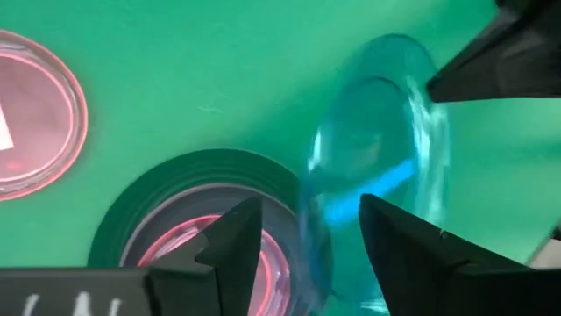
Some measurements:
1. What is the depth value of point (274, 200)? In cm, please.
approx. 29.5 centimetres
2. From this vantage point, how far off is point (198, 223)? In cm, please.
approx. 28.3 centimetres
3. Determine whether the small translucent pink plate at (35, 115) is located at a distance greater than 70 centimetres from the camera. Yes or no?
no
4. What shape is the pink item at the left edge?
round
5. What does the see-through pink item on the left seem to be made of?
clear tinted plastic
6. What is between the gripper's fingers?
a translucent teal dish-like object
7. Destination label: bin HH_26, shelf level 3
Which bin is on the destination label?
HH_26
